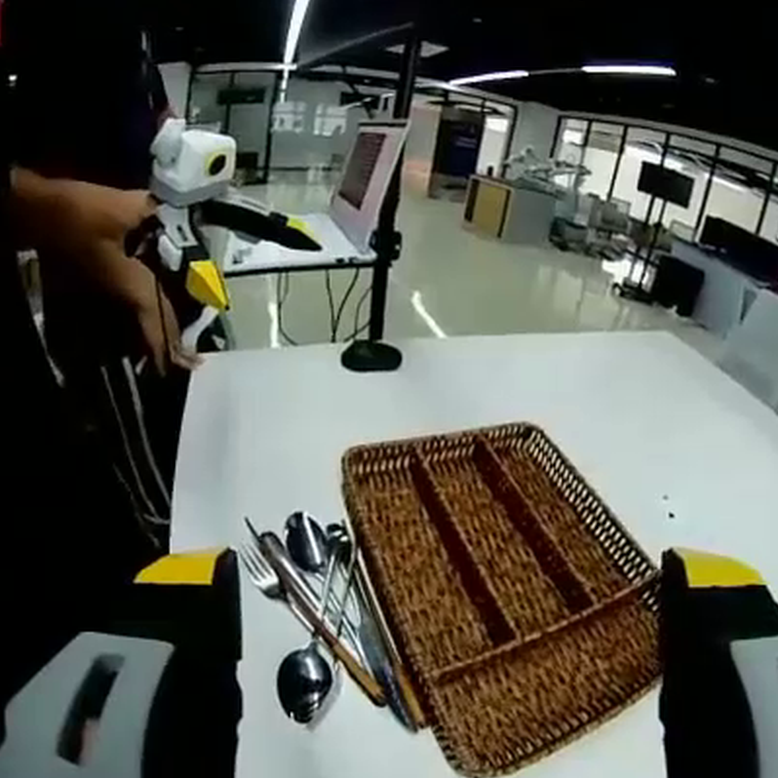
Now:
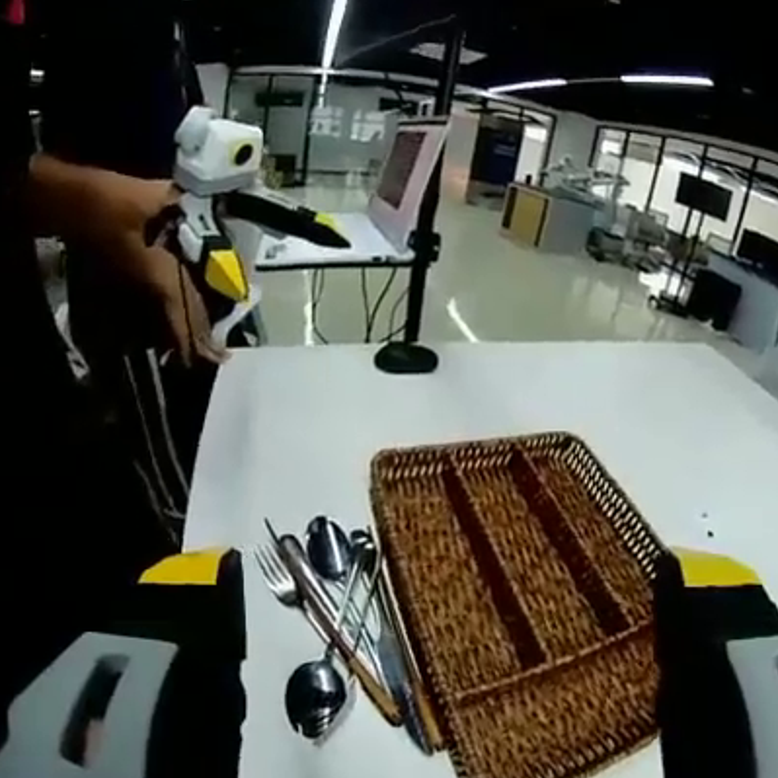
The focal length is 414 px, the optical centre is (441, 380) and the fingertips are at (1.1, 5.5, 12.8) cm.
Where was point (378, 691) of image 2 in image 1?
[361, 674]
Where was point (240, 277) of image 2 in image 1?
[220, 287]
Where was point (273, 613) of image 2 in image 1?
[261, 607]
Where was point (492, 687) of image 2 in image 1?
[466, 664]
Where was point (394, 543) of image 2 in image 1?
[367, 533]
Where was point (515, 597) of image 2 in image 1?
[483, 580]
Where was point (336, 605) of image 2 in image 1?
[317, 596]
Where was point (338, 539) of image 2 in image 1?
[315, 533]
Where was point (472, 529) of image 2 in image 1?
[440, 518]
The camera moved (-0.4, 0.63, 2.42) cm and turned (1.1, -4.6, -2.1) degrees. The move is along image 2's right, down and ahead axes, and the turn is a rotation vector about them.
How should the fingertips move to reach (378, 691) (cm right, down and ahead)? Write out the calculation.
In image 1: (361, 674)
Lens distortion: too large to triangulate
Depth by eye ≈ 23.7 cm
Right of the camera ≈ -4.7 cm
Down from the camera ≈ 22.9 cm
From the fingertips = (right, down, depth) − fingertips = (-4.7, 22.9, 23.7) − (1.1, 5.5, 12.8) = (-5.8, 17.4, 10.9) cm
Would the fingertips close on that exact spot? no
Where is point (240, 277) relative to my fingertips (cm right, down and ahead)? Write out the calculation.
In image 1: (220, 287)
Lens distortion: too large to triangulate
Depth by eye ≈ 28.3 cm
Right of the camera ≈ -15.3 cm
Down from the camera ≈ -7.8 cm
From the fingertips = (right, down, depth) − fingertips = (-15.3, -7.8, 28.3) − (1.1, 5.5, 12.8) = (-16.4, -13.3, 15.5) cm
Would the fingertips close on that exact spot? no
